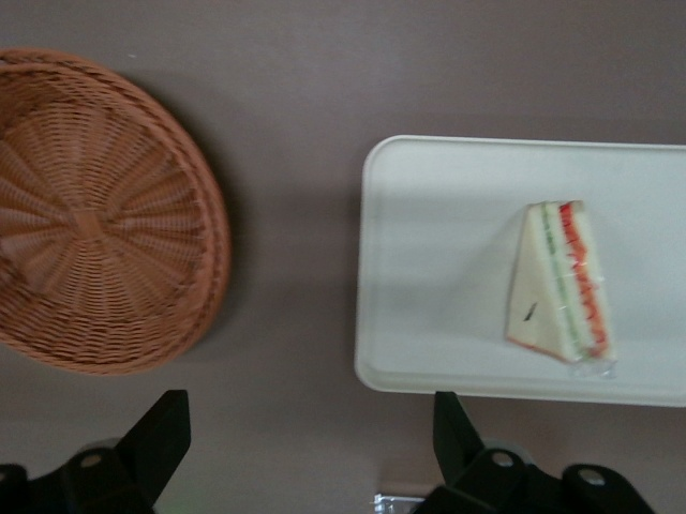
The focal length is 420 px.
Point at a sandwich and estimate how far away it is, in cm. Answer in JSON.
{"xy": [561, 283], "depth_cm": 34.4}
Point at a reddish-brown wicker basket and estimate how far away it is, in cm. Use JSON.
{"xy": [95, 214], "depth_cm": 39.9}
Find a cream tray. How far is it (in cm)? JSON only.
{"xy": [429, 268], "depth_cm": 41.0}
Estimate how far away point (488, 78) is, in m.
0.352
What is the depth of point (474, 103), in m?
0.359
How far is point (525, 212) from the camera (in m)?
0.387
